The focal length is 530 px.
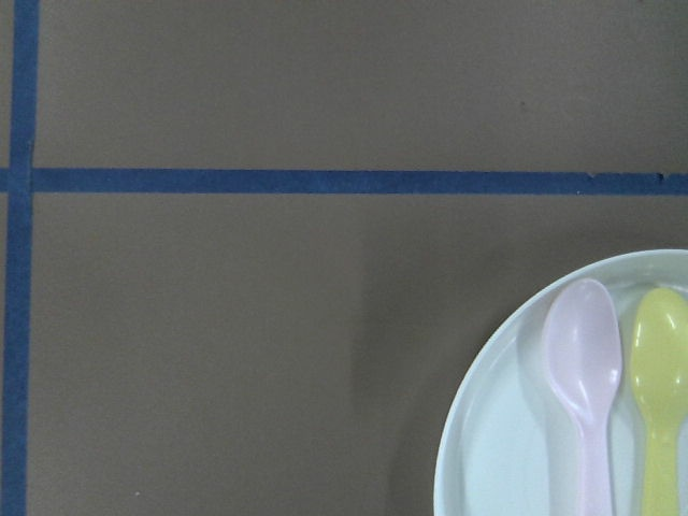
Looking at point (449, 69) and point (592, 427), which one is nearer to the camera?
point (592, 427)

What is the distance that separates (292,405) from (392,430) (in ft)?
0.136

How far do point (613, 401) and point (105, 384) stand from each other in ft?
0.647

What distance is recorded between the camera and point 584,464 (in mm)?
200

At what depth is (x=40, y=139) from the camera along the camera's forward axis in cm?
20.6

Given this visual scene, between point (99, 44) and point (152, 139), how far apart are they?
4.4 cm

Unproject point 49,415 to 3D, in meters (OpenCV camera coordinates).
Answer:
(-0.132, 0.061, 0.202)

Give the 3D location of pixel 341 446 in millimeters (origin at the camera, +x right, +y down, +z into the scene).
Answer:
(-20, 76, 211)

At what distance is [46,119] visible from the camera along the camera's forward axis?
207 millimetres

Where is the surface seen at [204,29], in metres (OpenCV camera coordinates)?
(-0.076, -0.094, 0.215)

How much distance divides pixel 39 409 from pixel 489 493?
177 mm

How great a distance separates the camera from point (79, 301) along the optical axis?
20.5 cm

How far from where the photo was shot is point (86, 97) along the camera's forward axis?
0.685ft

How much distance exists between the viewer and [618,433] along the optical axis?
0.202 m

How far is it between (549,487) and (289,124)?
178 millimetres

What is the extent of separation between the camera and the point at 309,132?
8.52 inches

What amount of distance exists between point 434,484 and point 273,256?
4.37 inches

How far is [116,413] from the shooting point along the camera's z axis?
20.4 centimetres

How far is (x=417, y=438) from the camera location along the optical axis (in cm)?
21.3
